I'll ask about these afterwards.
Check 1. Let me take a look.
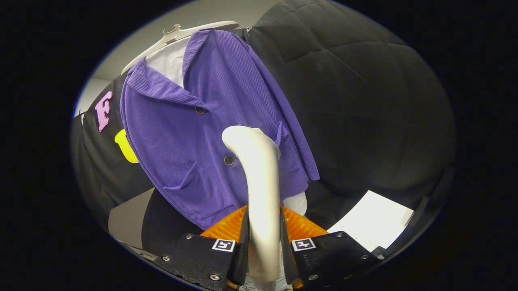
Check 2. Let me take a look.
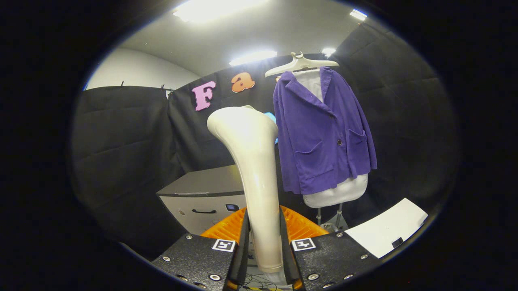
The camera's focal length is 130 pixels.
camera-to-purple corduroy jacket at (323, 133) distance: 49.1 cm
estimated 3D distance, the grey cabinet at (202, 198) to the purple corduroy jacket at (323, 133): 52.3 cm
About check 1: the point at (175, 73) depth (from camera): 19.0 cm
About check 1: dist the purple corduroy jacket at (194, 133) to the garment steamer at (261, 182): 18.9 cm
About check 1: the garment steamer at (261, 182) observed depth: 12.0 cm
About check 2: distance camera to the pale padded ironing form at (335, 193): 49.2 cm
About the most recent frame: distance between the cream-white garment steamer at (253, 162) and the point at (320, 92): 52.4 cm
